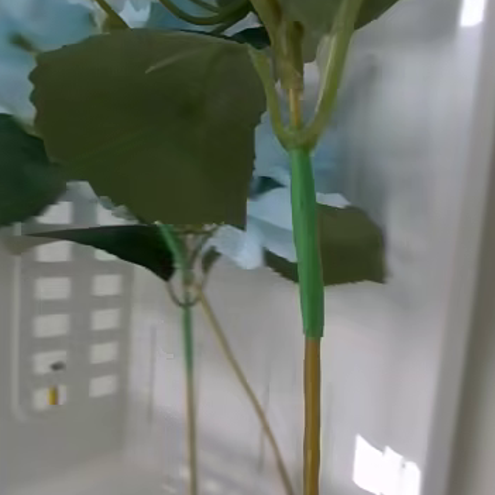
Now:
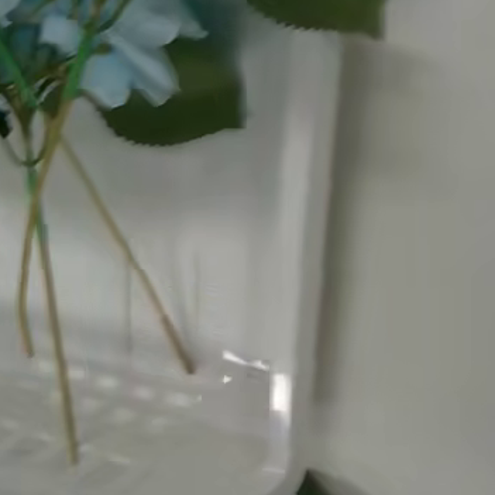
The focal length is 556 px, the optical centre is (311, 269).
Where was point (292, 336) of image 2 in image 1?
out of view
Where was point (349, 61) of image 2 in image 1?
[493, 220]
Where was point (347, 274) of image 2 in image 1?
[482, 436]
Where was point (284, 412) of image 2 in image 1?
out of view
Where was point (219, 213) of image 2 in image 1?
[354, 355]
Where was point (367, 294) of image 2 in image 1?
out of view
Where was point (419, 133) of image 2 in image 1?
out of view
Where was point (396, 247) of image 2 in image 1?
out of view
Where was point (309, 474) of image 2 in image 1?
out of view
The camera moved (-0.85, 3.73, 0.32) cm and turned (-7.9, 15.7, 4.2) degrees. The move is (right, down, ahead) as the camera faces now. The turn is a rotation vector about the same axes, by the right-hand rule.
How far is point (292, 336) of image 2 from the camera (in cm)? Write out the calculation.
In image 1: out of view, so can't triangulate
Depth by eye: about 27.1 cm
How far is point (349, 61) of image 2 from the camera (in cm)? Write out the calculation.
In image 1: (493, 220)
Lens distortion: small
Corrected for the turn = (493, 220) rotated by (7.9, -15.7, -4.2) degrees = (330, 138)
Shift in y = 138 - 61 = 77 px
Pixels from centre = 138 - 269 = -131 px
Depth = (focal length * move down - pixels from centre * move ahead) / shift = (556 * 3.73 - (-131) * 0.32) / 77 = (2073.88 - (-41.92)) / 77 = 2115.8 / 77 = 27.5 cm
